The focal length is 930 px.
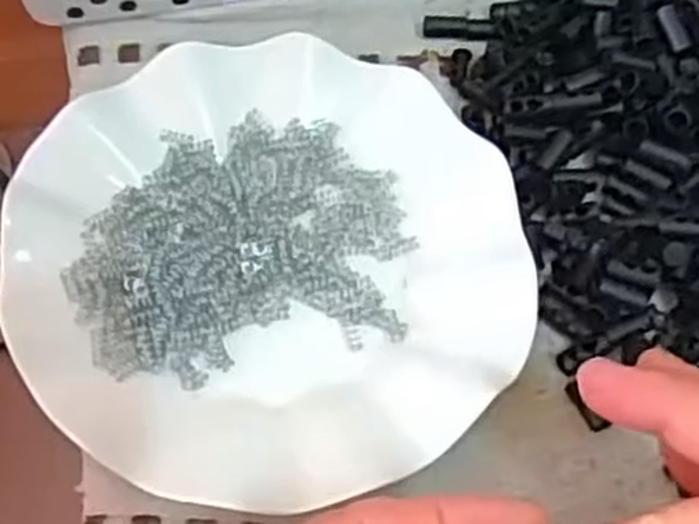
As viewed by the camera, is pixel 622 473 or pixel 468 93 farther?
pixel 468 93

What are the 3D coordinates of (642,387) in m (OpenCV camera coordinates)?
(0.078, 0.034, 0.257)

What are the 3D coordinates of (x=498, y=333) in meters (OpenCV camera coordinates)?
(0.051, 0.025, 0.327)

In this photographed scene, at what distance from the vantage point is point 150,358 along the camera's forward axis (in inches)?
12.74

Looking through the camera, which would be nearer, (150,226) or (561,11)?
(150,226)

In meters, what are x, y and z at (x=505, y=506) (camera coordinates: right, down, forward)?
(0.040, 0.063, 0.246)

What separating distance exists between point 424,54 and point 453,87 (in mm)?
21

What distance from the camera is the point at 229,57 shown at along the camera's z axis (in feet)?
1.23

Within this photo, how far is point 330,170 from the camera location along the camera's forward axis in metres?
0.36

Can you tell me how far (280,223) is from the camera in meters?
0.35

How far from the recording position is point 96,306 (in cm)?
32.5

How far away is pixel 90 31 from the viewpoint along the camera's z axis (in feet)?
1.32

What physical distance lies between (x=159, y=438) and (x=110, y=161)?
11.4 cm

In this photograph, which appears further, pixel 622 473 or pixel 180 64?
pixel 180 64

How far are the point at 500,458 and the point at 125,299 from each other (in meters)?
0.14

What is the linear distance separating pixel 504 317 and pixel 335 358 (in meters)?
0.06

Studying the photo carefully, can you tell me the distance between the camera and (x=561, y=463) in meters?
0.33

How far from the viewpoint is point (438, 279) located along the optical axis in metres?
0.34

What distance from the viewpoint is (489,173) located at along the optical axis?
1.164 ft

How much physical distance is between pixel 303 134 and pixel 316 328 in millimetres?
81
